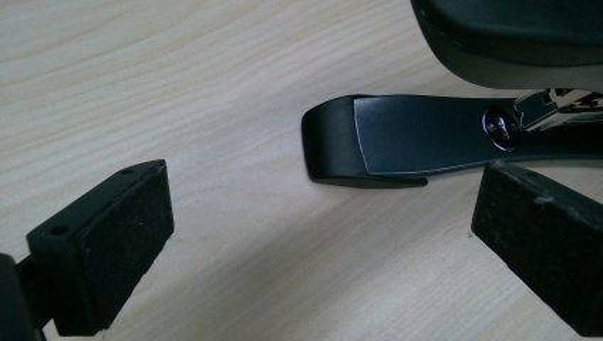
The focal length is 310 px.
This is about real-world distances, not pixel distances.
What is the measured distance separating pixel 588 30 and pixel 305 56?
0.453 feet

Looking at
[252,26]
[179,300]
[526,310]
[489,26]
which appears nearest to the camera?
[489,26]

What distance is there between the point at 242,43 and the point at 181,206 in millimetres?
102

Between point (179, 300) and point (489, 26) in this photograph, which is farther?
point (179, 300)

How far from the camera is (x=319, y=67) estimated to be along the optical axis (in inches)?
7.29

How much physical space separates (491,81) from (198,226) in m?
0.128

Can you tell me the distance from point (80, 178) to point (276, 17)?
142 mm

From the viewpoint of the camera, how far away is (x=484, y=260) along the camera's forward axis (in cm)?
16.1

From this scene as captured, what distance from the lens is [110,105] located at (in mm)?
158

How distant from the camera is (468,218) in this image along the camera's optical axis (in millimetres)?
167

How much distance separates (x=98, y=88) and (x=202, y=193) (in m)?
0.080

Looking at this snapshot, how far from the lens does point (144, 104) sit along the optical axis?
161mm

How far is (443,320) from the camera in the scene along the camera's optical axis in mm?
147

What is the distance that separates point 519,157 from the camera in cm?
16.7

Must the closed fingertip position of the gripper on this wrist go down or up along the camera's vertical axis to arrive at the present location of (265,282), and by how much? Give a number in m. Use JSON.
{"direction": "down", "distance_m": 0.049}

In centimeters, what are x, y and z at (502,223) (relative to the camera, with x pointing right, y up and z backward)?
(5.4, -1.4, -8.3)

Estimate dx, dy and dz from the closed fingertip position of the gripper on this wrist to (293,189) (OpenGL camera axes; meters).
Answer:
(-0.014, -0.008, -0.046)

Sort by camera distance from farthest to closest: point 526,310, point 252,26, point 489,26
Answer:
point 252,26
point 526,310
point 489,26

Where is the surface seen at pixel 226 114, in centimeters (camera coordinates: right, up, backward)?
(-4.0, 3.0, -16.6)

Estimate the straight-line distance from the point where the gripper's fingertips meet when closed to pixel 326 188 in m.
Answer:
0.050

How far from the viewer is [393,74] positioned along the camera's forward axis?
0.192 meters

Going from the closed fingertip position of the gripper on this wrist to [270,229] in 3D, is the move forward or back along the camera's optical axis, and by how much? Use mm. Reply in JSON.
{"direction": "forward", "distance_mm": 38}

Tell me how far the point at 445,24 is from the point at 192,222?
12.6 centimetres

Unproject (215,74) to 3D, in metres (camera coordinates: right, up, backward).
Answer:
(-0.048, 0.054, -0.173)

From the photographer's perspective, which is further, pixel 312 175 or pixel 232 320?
pixel 312 175

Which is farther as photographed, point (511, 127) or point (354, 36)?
point (354, 36)

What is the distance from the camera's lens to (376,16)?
0.678 feet
